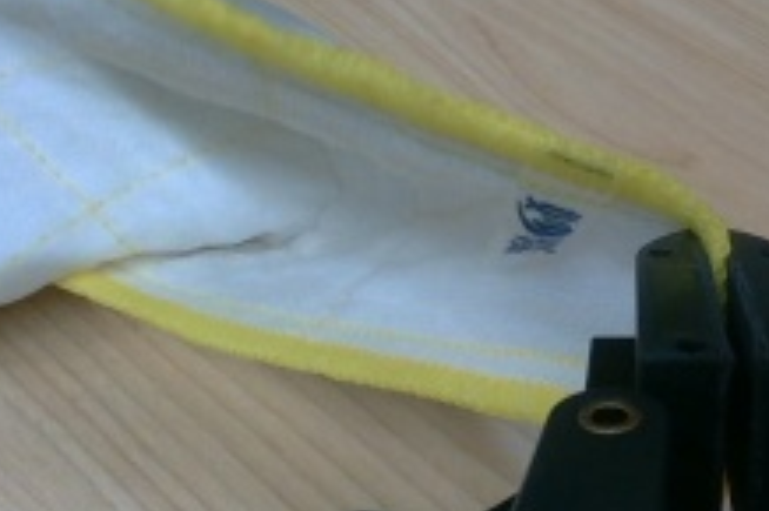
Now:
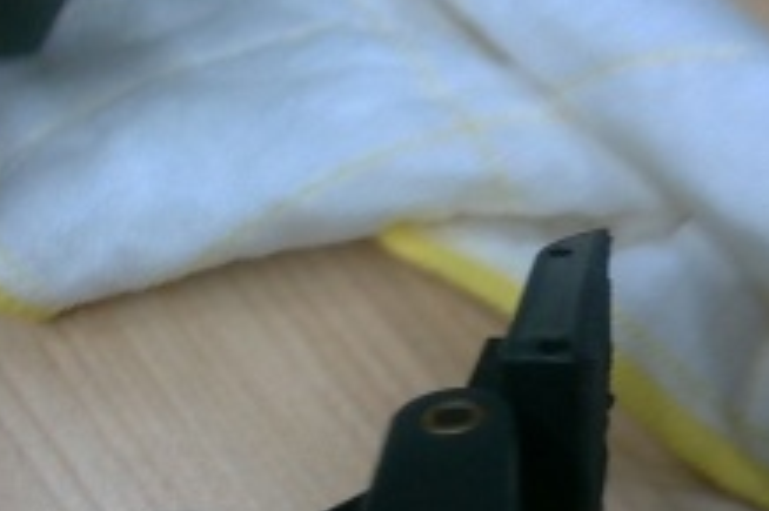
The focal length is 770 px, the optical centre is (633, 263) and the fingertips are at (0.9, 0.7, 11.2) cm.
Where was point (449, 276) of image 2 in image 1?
[150, 317]
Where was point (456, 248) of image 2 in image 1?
[143, 290]
